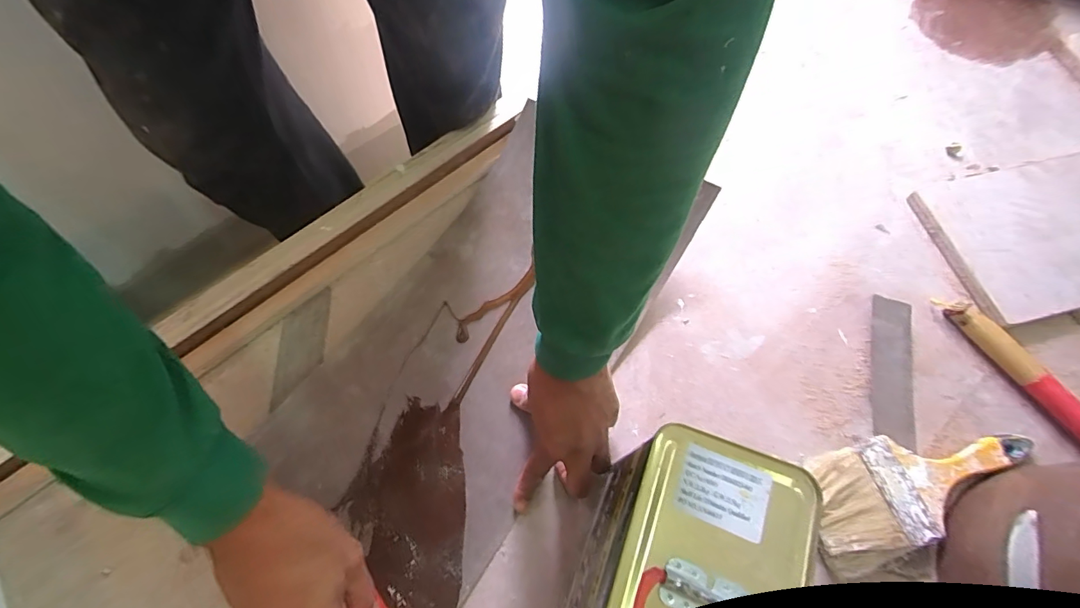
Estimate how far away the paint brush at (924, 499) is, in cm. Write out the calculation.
Edges: (804, 466), (1033, 444)
True size across the view ≈ 22.3 cm
Size in the image = √((1033 − 804)² + (466 − 444)²) = 230 px
Focal length ≈ 460 px
Depth = focal length × true size ÷ size in the image = 460 × 22.3 ÷ 230 = 44.6 cm
